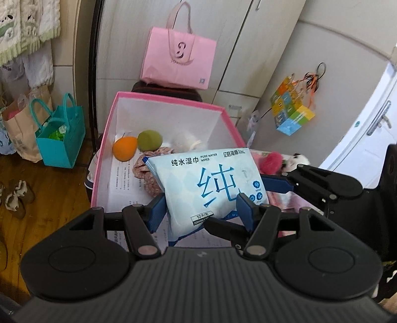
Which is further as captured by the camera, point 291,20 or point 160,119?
point 291,20

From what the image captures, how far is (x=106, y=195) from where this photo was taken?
0.228 meters

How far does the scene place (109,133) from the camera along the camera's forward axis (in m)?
0.240

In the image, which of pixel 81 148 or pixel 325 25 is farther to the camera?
pixel 81 148

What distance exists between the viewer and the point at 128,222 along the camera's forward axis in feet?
0.258

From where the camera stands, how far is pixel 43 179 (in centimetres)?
78.4

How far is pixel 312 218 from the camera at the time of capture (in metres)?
0.079

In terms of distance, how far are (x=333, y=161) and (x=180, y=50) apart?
2.946ft

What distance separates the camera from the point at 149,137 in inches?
12.89

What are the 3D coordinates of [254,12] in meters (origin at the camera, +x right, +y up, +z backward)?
(0.284, 0.741, -0.741)

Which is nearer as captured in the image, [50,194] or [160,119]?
[160,119]

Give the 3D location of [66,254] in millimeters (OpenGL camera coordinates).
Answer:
(-49, -38, -47)

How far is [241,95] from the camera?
45.29 inches

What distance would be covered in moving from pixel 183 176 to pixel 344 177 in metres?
0.169

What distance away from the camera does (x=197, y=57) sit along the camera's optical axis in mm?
772

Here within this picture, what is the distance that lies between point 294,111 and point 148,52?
2.348 feet

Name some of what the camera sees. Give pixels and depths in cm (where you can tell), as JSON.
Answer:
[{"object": "green ball", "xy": [149, 140], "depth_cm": 32.7}, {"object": "orange ball", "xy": [125, 149], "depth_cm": 30.0}, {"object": "panda toy", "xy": [296, 160]}, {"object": "teal bag", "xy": [62, 134], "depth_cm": 70.8}, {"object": "pink tote bag", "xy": [177, 62], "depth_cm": 75.6}, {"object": "open pink storage box", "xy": [171, 117], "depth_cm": 33.8}]

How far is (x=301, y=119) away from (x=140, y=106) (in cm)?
78.0
